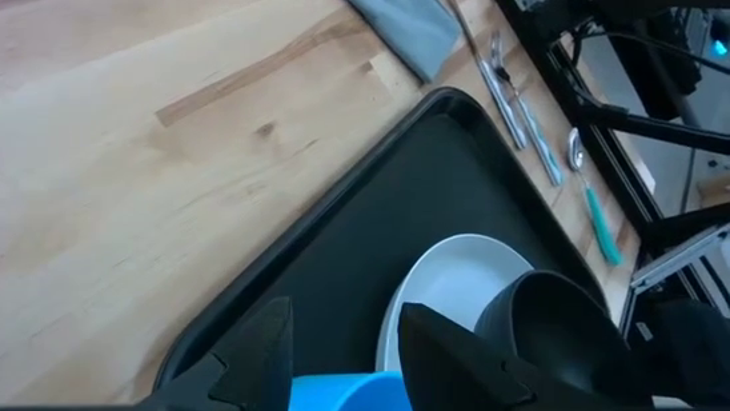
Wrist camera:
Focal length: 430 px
Operator: From the wrist camera, does the black tray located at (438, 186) show up left or right of the gripper?
A: left
B: right
Robot: B
Operator: From the wrist camera, does the grey napkin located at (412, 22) show up left or right of the gripper?
A: left
B: right
Robot: B
Operator: From the wrist camera, does the dark bowl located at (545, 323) show up left or right of the gripper?
A: right
B: left
Robot: A
Operator: From the wrist camera, does the white plate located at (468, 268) show up left or right of the gripper?
A: right
B: left
Robot: A
